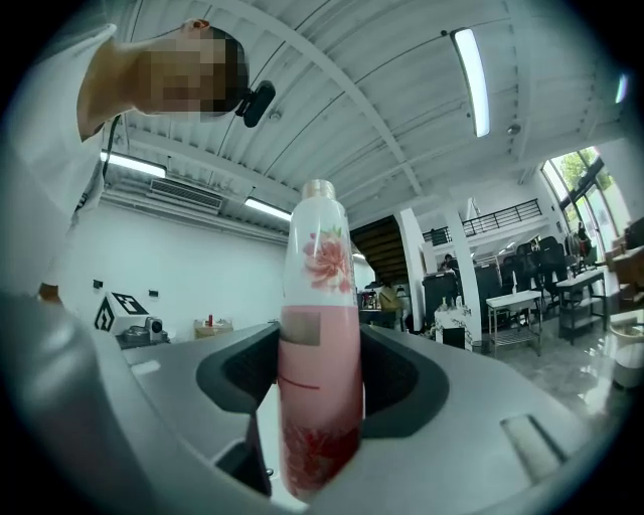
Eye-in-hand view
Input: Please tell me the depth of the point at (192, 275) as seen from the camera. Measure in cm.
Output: I'd estimate 238.4 cm.
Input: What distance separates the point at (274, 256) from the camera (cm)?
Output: 379.1 cm.
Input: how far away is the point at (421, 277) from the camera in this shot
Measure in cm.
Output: I'd say 288.3 cm.
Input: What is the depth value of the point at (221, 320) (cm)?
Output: Its depth is about 251.9 cm.
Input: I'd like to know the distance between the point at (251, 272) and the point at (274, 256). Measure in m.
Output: 0.731 m
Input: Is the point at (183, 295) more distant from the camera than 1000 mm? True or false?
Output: True.
